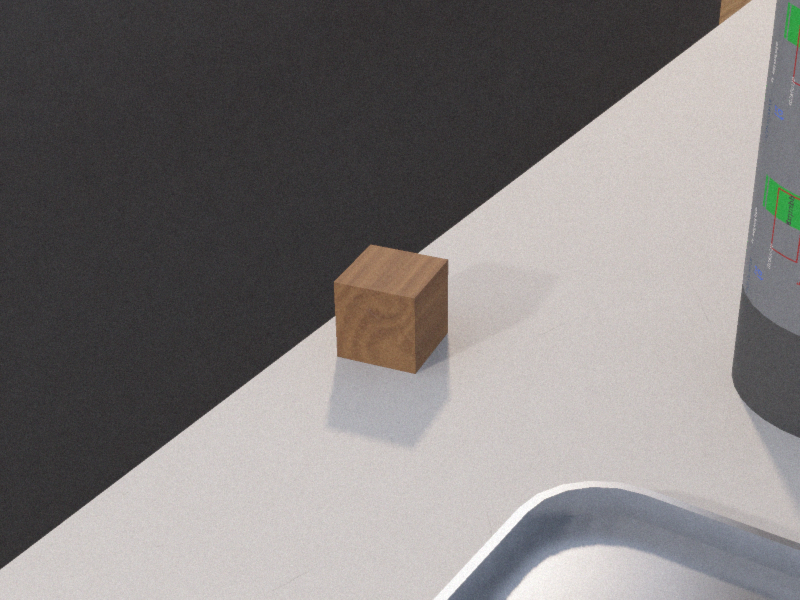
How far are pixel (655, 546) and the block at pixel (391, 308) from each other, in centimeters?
14.0
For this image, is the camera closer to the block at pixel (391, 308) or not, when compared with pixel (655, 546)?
no
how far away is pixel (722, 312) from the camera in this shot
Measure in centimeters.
56.8
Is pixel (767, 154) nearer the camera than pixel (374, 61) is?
yes
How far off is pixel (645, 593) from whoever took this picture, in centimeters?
41.7
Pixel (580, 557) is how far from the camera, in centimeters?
43.2
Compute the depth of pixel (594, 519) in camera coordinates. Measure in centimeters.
44.8
